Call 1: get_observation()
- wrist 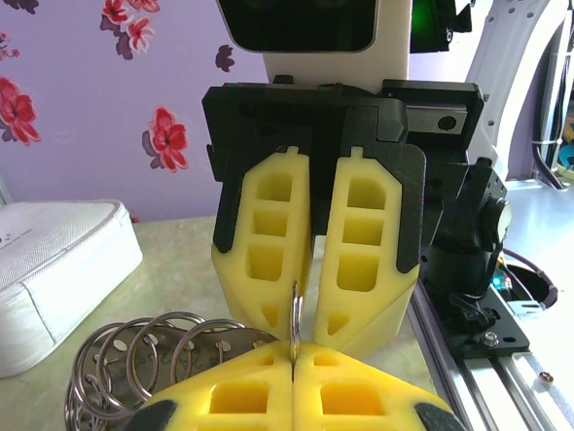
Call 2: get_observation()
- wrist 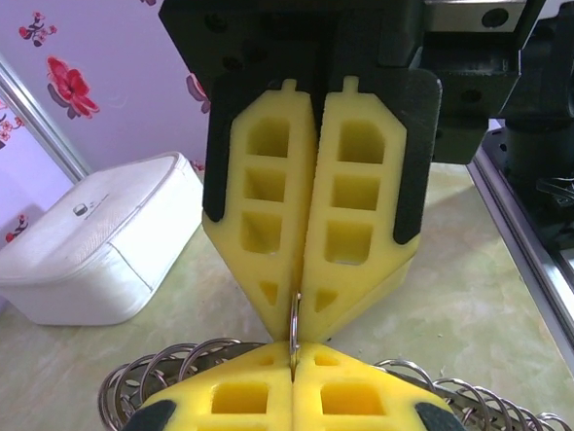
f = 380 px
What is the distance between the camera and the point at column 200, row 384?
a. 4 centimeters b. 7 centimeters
b. 7 centimeters
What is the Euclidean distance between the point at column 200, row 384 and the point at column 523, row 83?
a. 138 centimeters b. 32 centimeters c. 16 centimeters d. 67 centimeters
b. 32 centimeters
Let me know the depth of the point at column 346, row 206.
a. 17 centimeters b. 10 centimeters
b. 10 centimeters
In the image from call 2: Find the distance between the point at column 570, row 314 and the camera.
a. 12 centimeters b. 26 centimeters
b. 26 centimeters
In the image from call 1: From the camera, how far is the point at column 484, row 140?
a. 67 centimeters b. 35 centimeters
b. 35 centimeters
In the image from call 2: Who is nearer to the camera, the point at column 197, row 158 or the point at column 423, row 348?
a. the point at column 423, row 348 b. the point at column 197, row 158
a. the point at column 423, row 348
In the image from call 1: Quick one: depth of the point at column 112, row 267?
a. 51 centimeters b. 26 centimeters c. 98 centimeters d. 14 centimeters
a. 51 centimeters
